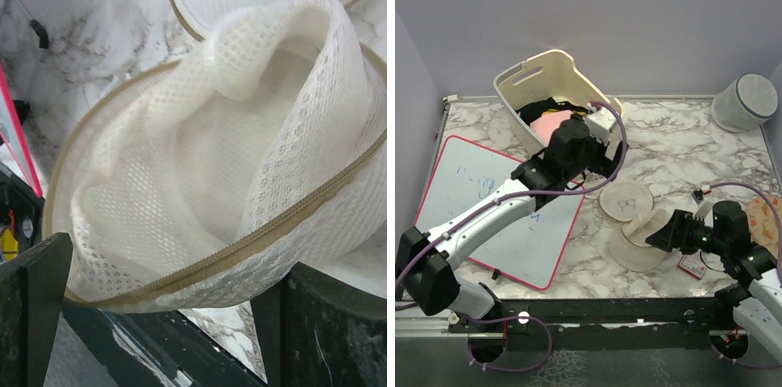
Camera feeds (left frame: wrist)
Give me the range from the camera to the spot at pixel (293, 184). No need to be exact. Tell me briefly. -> From the viewpoint of this photo, the spot at pixel (293, 184) is 0.11 meters away.
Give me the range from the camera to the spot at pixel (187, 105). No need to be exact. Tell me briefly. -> From the viewpoint of this photo, the spot at pixel (187, 105) is 0.17 meters away.
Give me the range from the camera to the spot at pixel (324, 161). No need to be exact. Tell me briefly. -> From the viewpoint of this photo, the spot at pixel (324, 161) is 0.11 meters away.
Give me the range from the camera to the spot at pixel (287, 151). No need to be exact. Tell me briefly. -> From the viewpoint of this photo, the spot at pixel (287, 151) is 0.10 meters away.
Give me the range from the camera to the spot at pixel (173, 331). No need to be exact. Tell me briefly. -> From the viewpoint of this photo, the spot at pixel (173, 331) is 0.30 meters away.
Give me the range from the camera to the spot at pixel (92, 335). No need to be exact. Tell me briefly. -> From the viewpoint of this photo, the spot at pixel (92, 335) is 0.39 meters away.
